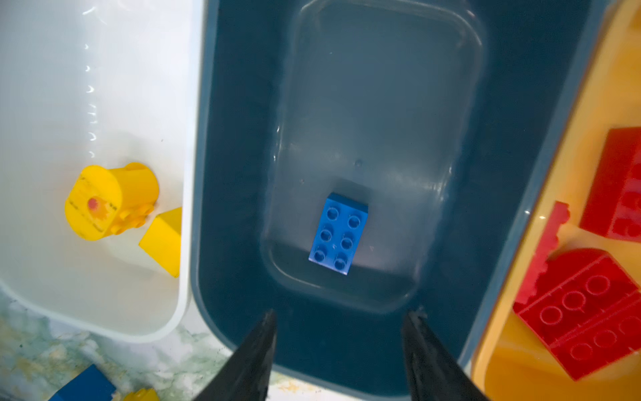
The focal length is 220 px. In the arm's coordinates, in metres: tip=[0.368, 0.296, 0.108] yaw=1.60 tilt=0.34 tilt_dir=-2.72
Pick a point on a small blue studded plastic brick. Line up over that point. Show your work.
Small blue studded plastic brick: at (344, 218)
Spot straight below the gripper: (347, 253)
Error right in the picture: about -0.003 m
Error up in the picture: about 0.025 m
Picture right, in the arm's axes = (cos(yaw), sin(yaw)) = (cos(1.60), sin(1.60)) = (-0.029, 1.000)
Picture up, in the arm's axes = (-sin(yaw), cos(yaw)) = (-1.000, -0.029)
Move = error right * picture right + error up * picture up = -0.003 * (-0.029, 1.000) + 0.025 * (-1.000, -0.029) = (-0.025, -0.004) m
Target = tip + move = (0.368, 0.296) + (-0.025, -0.004) = (0.343, 0.292) m
Distance to move = sqrt((-0.025)^2 + (-0.004)^2) = 0.025 m
Lined up to begin with (within 0.02 m)? 0.025 >= 0.02, so no
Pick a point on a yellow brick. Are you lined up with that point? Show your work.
Yellow brick: at (161, 240)
Spot straight below the gripper: (347, 253)
Error right in the picture: about -0.143 m
Error up in the picture: about 0.007 m
Picture right, in the arm's axes = (cos(yaw), sin(yaw)) = (cos(1.60), sin(1.60)) = (-0.029, 1.000)
Picture up, in the arm's axes = (-sin(yaw), cos(yaw)) = (-1.000, -0.029)
Move = error right * picture right + error up * picture up = -0.143 * (-0.029, 1.000) + 0.007 * (-1.000, -0.029) = (-0.003, -0.143) m
Target = tip + move = (0.368, 0.296) + (-0.003, -0.143) = (0.365, 0.153) m
Distance to move = sqrt((-0.003)^2 + (-0.143)^2) = 0.143 m
Lined up (within 0.02 m)? 0.143 >= 0.02, so no
